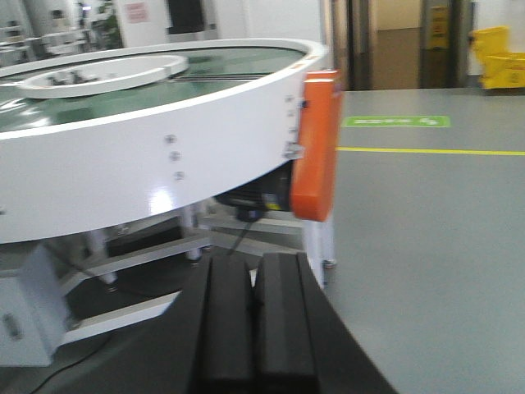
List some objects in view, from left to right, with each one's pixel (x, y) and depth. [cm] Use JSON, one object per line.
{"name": "gray metal box", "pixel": [34, 312], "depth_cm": 104.5}
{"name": "white curved conveyor", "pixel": [69, 177], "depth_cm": 82.8}
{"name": "black electric motor", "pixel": [271, 191], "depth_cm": 116.5}
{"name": "orange plastic guard", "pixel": [312, 187], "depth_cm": 109.6}

